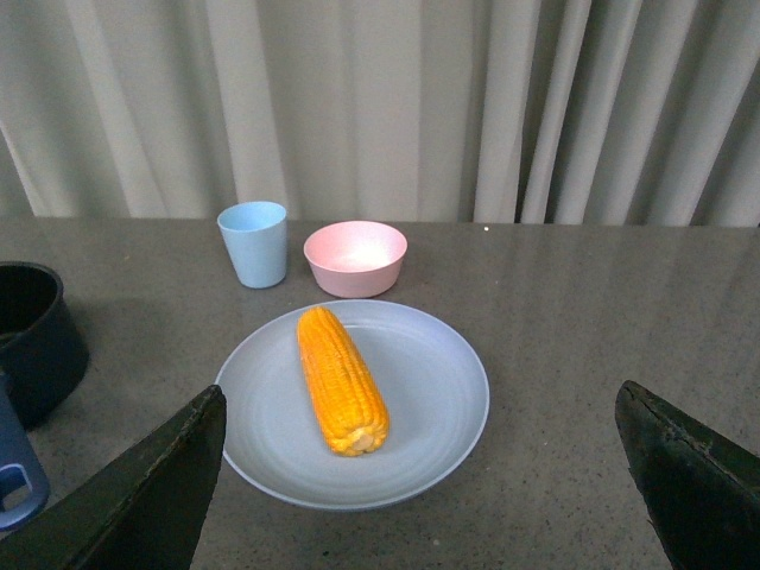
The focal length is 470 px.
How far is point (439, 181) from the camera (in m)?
0.677
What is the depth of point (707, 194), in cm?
67.9
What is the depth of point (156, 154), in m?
0.665
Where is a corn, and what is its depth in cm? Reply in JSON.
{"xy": [347, 400], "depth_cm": 34.8}
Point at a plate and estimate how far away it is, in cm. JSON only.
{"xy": [425, 368], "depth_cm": 43.7}
